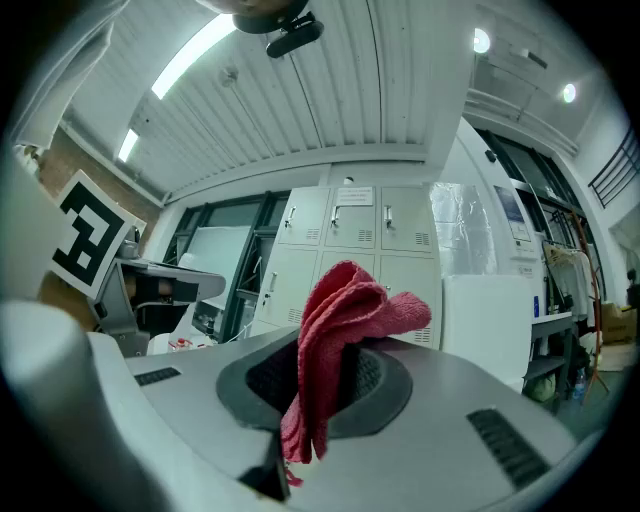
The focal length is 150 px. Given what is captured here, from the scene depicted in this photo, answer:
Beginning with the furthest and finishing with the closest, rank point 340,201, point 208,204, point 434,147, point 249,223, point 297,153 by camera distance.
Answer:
point 208,204 > point 249,223 > point 297,153 > point 434,147 > point 340,201

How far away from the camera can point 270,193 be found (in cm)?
232.3

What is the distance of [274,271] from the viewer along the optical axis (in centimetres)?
84.8

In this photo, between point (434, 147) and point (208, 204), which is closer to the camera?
point (434, 147)

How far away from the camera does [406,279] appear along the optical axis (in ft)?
2.117

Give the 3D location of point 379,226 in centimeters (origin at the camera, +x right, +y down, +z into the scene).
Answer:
(31.9, -14.2, 77.9)

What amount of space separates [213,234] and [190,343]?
1978 millimetres

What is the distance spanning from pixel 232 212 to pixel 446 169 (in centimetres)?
320.9

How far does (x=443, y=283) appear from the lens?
58.8 centimetres

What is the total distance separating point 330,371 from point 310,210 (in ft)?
3.068

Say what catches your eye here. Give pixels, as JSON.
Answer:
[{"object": "ribbed ceiling", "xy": [330, 70]}]

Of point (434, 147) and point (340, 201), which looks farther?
point (434, 147)

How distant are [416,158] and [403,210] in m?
1.209

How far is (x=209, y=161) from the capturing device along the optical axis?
2110 mm

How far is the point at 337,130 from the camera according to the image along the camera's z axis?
1.514 meters

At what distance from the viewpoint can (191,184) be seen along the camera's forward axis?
2.708 metres

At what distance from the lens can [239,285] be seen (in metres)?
1.776

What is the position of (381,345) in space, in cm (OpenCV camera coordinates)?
(3.6, 5.4, 7.7)
